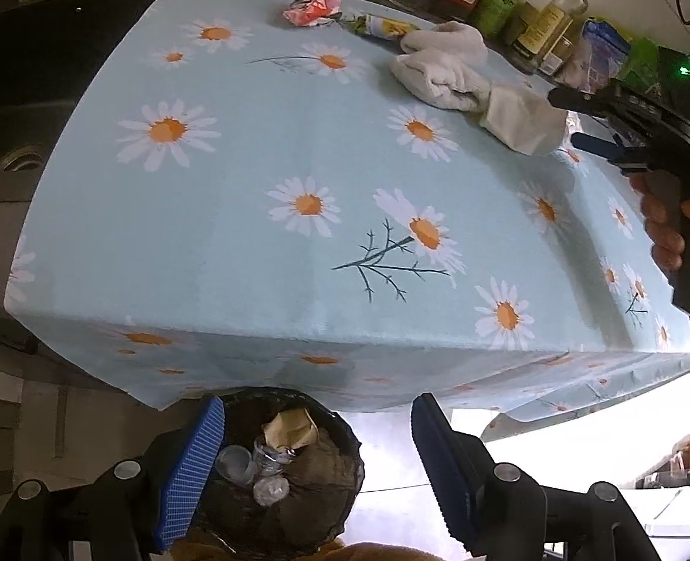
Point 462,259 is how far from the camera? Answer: 22.4 cm
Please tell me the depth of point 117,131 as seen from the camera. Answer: 18.0 cm
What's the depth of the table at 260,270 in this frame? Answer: 17.7 cm
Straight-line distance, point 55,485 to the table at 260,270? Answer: 103.5 cm
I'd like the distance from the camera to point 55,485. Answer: 63.3 cm
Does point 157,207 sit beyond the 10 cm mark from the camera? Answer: yes
